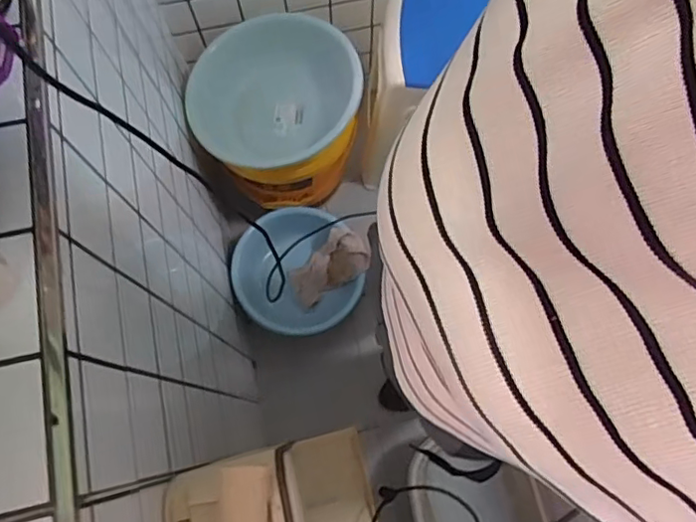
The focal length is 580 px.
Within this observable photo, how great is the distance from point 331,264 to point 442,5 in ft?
1.94

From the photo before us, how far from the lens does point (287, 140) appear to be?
1.22 meters

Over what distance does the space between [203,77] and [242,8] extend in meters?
0.19

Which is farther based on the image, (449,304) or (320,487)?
(320,487)

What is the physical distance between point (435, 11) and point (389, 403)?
2.675 feet

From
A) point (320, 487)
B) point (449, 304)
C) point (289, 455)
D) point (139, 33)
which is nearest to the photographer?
point (449, 304)

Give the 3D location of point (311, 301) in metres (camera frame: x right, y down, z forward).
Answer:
(-0.082, 0.092, 1.329)

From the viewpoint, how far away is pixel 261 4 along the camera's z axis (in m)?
1.19

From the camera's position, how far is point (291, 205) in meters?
1.30

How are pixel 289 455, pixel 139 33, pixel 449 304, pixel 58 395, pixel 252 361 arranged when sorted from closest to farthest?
pixel 449 304 → pixel 58 395 → pixel 289 455 → pixel 139 33 → pixel 252 361

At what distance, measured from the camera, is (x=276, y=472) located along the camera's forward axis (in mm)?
576

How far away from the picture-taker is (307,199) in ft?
4.30

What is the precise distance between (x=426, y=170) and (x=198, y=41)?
114.8cm

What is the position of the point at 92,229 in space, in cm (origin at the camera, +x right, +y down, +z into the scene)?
(-28.6, -3.6, 65.1)

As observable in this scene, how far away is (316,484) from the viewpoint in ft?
2.70

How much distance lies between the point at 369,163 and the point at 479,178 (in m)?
1.16

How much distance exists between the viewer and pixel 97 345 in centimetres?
62.1

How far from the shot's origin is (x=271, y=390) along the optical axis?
1.28m

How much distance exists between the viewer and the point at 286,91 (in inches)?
47.89

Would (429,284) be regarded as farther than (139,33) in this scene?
No

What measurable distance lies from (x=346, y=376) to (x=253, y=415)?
21.9 centimetres

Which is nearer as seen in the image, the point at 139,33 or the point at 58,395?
the point at 58,395

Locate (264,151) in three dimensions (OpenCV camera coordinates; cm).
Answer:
(-17.1, -22.7, 118.9)
